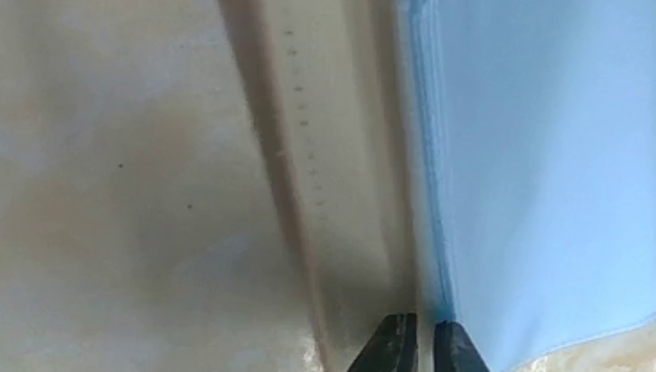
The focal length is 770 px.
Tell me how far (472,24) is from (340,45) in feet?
0.074

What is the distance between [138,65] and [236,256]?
36 mm

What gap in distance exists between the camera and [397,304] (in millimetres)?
148

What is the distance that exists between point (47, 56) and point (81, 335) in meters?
0.045

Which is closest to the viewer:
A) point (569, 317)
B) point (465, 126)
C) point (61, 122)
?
point (61, 122)

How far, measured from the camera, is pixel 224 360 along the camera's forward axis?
0.140 metres

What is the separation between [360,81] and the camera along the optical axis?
127 millimetres

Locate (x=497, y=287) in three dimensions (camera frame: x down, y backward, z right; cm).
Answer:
(2.0, -15.1, 3.4)

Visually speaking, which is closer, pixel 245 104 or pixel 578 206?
pixel 245 104

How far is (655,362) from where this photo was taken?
202mm

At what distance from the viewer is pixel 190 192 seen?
0.409 ft

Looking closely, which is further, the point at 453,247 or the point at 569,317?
the point at 569,317

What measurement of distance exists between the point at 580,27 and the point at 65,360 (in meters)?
0.104

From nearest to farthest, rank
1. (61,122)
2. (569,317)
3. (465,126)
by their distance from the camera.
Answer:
(61,122) < (465,126) < (569,317)

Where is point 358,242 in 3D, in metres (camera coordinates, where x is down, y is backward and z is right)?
(0.010, -0.139, 0.006)

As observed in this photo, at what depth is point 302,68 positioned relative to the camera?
123mm

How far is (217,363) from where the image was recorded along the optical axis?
5.51 inches

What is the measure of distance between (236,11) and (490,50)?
0.043 meters

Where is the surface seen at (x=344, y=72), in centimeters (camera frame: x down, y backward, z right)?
(-1.8, -12.5, 0.3)

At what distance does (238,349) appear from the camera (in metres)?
0.141

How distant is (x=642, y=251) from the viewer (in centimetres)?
16.7

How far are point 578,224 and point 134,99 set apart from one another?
3.53 inches

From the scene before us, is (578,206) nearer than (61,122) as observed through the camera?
No
